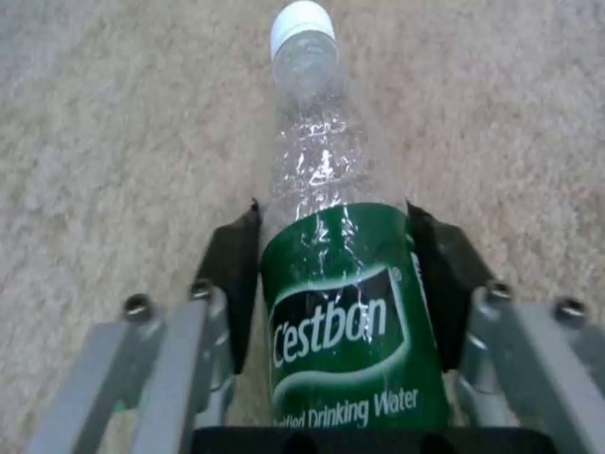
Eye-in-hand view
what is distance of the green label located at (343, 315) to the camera Around 8.3 cm.
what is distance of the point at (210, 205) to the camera Around 15.0 cm.
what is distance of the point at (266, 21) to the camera Around 17.9 cm.
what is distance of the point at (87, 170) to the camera Around 16.0 cm.
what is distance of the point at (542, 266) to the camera Around 13.1 cm.
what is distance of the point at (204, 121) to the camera Around 16.4 cm.
